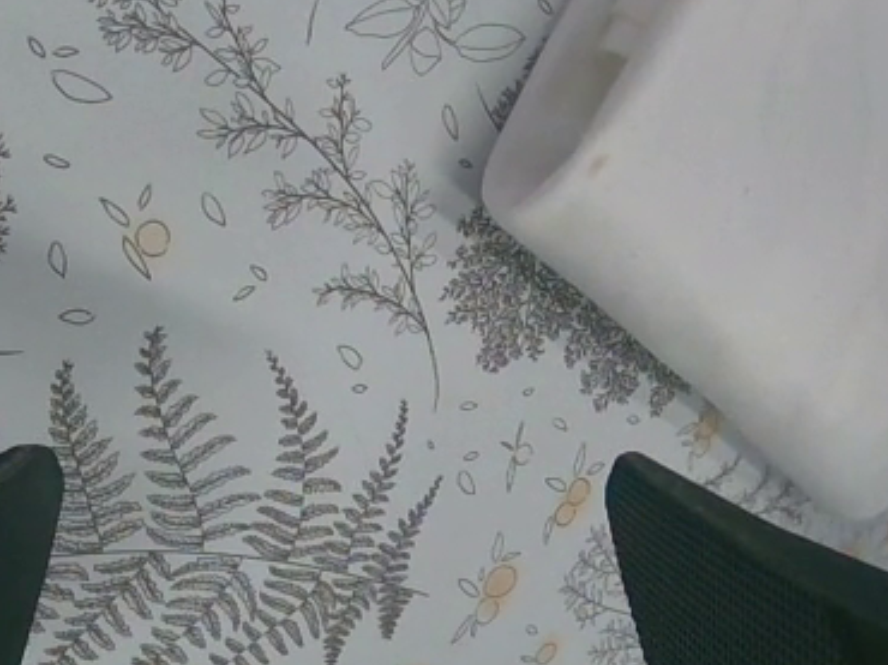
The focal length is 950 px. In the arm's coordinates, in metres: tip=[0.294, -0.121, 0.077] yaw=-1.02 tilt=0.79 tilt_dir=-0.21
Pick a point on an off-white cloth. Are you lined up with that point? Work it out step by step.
Off-white cloth: at (841, 25)
Where the gripper would land if it went straight down: (162, 365)
Gap right in the image: about 0.173 m
Gap up in the image: about 0.068 m
Image right, in the arm's axes = (cos(yaw), sin(yaw)) = (cos(-1.02), sin(-1.02)) = (0.523, -0.852)
Image up, in the arm's axes = (-sin(yaw), cos(yaw)) = (0.852, 0.523)
Move = gap right * image right + gap up * image up = 0.173 * (0.523, -0.852) + 0.068 * (0.852, 0.523) = (0.148, -0.112) m
New position = tip + move = (0.294, -0.121) + (0.148, -0.112) = (0.442, -0.233) m
Distance to move = sqrt(0.148^2 + (-0.112)^2) = 0.186 m
Lined up (within 0.02 m)? 0.186 >= 0.02, so no
